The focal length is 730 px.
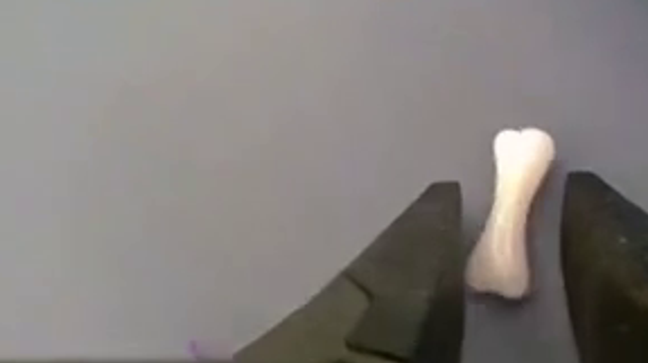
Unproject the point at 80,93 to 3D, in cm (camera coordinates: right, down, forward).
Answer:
(-3.8, -1.4, 12.5)

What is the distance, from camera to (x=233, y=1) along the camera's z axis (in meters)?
0.121

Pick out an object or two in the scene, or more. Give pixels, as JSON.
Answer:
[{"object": "white bone", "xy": [513, 215]}]

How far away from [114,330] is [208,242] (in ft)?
0.057

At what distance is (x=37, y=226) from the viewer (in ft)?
0.394

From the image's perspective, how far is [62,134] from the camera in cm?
12.4

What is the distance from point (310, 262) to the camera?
104mm

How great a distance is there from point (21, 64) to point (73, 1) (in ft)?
0.044

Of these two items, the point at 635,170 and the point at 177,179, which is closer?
the point at 635,170

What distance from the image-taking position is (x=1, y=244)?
0.122 meters

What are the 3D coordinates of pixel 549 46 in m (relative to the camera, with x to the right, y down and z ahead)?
(0.032, -0.019, 0.102)

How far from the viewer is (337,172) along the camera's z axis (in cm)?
10.6

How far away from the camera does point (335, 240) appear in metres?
0.103

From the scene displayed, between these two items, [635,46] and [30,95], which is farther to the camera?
[30,95]

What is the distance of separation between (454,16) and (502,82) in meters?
0.013

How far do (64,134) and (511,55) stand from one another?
71mm

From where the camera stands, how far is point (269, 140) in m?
0.111
